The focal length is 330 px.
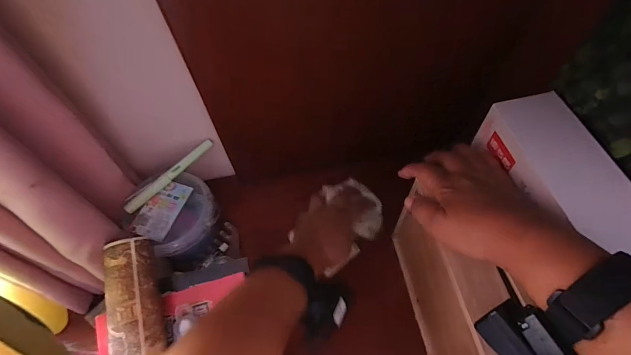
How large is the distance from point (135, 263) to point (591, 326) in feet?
1.30

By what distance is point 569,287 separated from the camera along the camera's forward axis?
200mm

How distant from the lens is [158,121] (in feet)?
1.56

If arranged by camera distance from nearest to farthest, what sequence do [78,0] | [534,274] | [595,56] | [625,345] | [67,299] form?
1. [625,345]
2. [534,274]
3. [595,56]
4. [78,0]
5. [67,299]

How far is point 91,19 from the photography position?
0.35 meters

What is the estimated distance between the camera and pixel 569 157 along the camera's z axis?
11.09 inches

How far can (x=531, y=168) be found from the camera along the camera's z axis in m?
0.29

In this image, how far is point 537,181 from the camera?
284mm

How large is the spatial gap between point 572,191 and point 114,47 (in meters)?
0.49

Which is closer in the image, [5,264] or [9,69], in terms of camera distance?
[9,69]

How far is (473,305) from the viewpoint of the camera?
0.907 feet

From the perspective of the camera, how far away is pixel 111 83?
0.39 m

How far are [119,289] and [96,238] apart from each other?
63 mm

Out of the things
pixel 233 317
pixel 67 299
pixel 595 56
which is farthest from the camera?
pixel 67 299

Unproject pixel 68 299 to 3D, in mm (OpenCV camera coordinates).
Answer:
(-316, 156, 418)

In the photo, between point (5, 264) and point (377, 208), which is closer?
point (5, 264)

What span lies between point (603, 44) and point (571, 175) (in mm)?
112

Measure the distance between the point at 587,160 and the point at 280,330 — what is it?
0.985 feet

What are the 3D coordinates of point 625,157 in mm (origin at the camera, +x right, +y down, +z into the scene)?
(261, -17, 275)

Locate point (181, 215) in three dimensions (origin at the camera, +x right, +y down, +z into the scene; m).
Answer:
(-0.180, 0.051, 0.438)

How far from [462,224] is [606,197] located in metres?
0.12

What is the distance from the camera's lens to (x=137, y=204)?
426 mm

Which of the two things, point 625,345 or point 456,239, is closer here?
point 625,345
